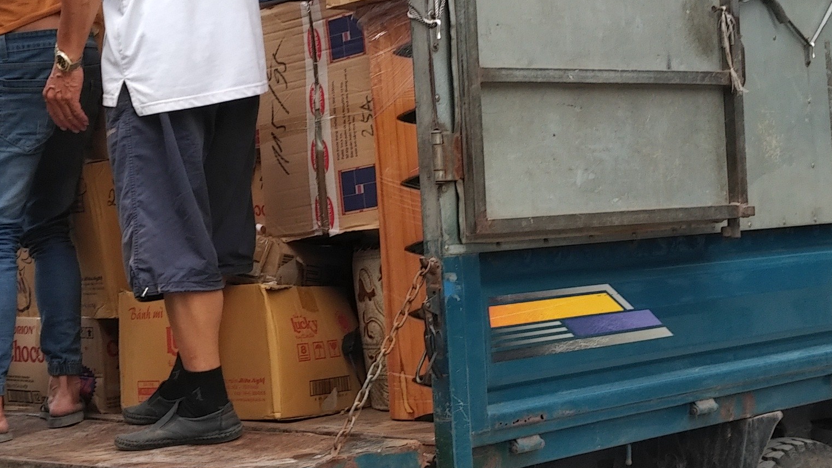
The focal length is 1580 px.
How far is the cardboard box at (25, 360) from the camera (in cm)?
472.7
